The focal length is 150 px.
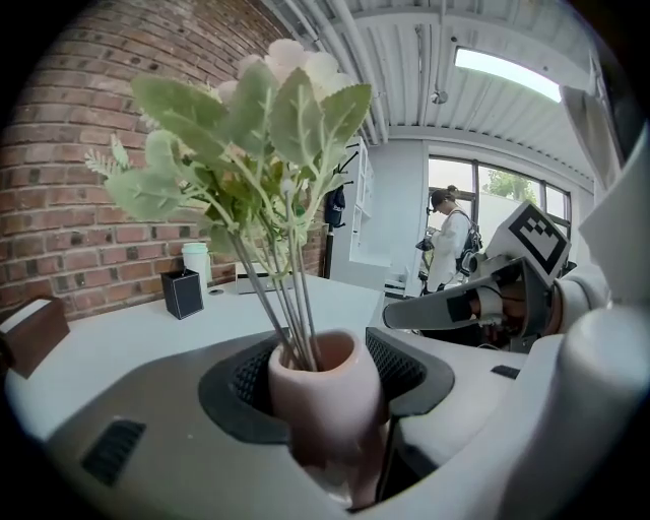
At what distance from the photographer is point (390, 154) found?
2170 mm

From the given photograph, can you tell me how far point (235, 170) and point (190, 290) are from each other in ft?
1.514

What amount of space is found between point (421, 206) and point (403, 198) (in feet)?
1.057

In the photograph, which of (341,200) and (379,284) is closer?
(341,200)

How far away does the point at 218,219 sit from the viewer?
0.073 metres

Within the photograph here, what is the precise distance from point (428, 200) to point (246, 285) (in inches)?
105.82

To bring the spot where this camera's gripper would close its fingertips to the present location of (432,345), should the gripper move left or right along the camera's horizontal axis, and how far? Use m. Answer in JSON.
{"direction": "right", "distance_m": 0.048}

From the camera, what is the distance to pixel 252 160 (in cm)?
6.5

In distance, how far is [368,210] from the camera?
1954mm

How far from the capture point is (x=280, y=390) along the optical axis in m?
0.061

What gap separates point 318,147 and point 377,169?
275.3 centimetres

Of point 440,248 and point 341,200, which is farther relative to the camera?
point 440,248

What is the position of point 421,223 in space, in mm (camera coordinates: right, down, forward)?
(1523, -541, 2185)

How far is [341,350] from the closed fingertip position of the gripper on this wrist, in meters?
0.023

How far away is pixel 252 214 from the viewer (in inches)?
2.91

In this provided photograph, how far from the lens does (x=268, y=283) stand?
58.1cm

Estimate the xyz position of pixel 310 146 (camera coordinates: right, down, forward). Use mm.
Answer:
(-8, -56, 67)

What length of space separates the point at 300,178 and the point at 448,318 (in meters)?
0.145

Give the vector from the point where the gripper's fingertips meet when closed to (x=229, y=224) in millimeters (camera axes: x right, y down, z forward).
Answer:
(-58, -70, -40)

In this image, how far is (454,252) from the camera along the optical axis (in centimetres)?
102.5

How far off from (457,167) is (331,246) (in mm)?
2919

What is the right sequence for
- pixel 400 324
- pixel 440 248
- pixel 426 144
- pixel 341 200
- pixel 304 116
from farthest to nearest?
pixel 426 144
pixel 440 248
pixel 341 200
pixel 400 324
pixel 304 116

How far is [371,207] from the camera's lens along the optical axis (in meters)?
2.218

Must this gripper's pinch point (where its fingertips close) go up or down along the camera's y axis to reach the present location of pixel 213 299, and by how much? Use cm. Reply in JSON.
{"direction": "down", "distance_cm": 9.4}

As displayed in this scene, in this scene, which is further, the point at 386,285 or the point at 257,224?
the point at 386,285

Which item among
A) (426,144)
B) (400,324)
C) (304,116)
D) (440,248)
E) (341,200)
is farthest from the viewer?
(426,144)

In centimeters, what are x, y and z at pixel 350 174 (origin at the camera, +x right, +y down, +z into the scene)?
(21.8, -74.4, 125.3)
